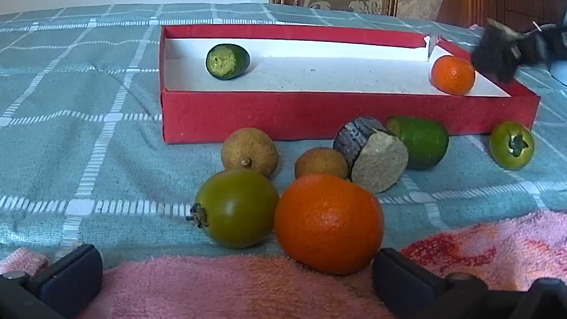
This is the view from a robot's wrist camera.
Input: what is distance between the cut green fruit seen at <227, 61> and the small orange seen at <452, 73>
I need it in meters. Reply in plain English.
Output: ~0.210 metres
Input: Work out how far the red tray seen at <304, 120> is from the camera's viewpoint. I need it in meters. Reply in plain English.
Output: Roughly 0.250 metres from the viewpoint.
Input: How far into the scene is the dark cut stub seen at <371, 153>, counting from the camera, in meters? Reply in plain English.
Output: Approximately 0.200 metres.
Input: Can the hand, opened 0.09 metres, get around the cut green fruit seen at <227, 61>?
Output: Yes.
Input: Please estimate how far the pink towel seen at <249, 311> lies from the small green tomato seen at <511, 144>. I need it in meters. Reply in plain English.
Output: Approximately 0.219 metres.
Input: Between the green tomato-like fruit seen at <236, 207> and the small green tomato seen at <511, 144>, which is further from where the shot was taken? Reply in plain English.
Output: The small green tomato, it's more distant.
